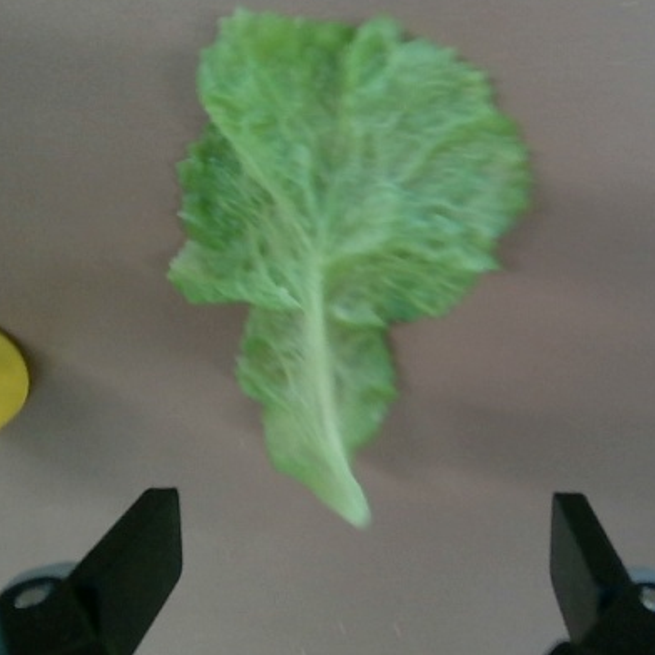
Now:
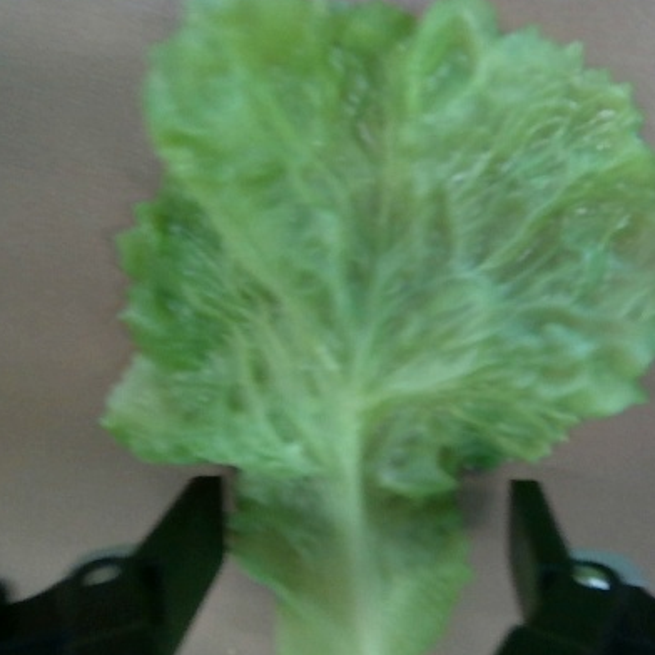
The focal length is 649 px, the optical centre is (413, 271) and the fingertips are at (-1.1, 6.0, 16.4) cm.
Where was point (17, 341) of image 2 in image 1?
[113, 230]
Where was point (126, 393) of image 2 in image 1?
[181, 262]
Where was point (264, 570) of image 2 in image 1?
[260, 380]
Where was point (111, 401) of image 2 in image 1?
[172, 265]
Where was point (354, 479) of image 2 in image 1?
[319, 310]
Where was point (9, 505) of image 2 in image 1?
[104, 336]
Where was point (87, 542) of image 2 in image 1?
[152, 363]
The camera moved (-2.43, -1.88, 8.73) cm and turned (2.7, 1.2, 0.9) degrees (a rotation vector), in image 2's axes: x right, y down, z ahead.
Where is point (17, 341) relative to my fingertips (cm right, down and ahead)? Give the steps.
Match in image 1: (113, 230)
Lens distortion: small
Corrected for the turn = (113, 230) rotated by (-2.7, -1.2, -0.9) degrees = (96, 265)
Shift in x = 96 − 17 = 79 px
Pixels from centre = 96 − 413 = -317 px
Depth = (focal length × move right − pixels from centre × move ahead) / shift = (649 × (-2.43) − (-317) × 8.73) / 79 = (-1577.07 − (-2767.41)) / 79 = 1190.34 / 79 = 15.1 cm
Right of the camera = (x − centre x) × depth / focal length = (17 − 413) × 15.1 / 649 = -9.2 cm
Down from the camera = (y − centre y) × depth / focal length = (341 − 271) × 15.1 / 649 = 1.6 cm
From the fingertips = (right, down, depth) − fingertips = (-9.2, 1.6, 15.1) − (-1.1, 6.0, 16.4) = (-8.1, -4.4, -1.3) cm
Would closing now pinch that exact spot? no
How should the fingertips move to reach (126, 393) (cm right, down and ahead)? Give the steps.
Match in image 1: (181, 262)
Lens distortion: small
Corrected for the turn = (181, 262) rotated by (-2.7, -1.2, -0.9) degrees = (166, 296)
Shift in y = 296 − 393 = -97 px
Pixels from centre = 296 − 271 = 25 px
Depth = (focal length × move down − pixels from centre × move ahead) / shift = (649 × (-1.88) − 25 × 8.73) / (-97) = (-1220.12 − 218.25) / (-97) = -1438.37 / (-97) = 14.8 cm
Right of the camera = (x − centre x) × depth / focal length = (126 − 413) × 14.8 / 649 = -6.5 cm
Down from the camera = (y − centre y) × depth / focal length = (393 − 271) × 14.8 / 649 = 2.8 cm
From the fingertips = (right, down, depth) − fingertips = (-6.5, 2.8, 14.8) − (-1.1, 6.0, 16.4) = (-5.4, -3.2, -1.6) cm
Would closing now pinch that exact spot? no
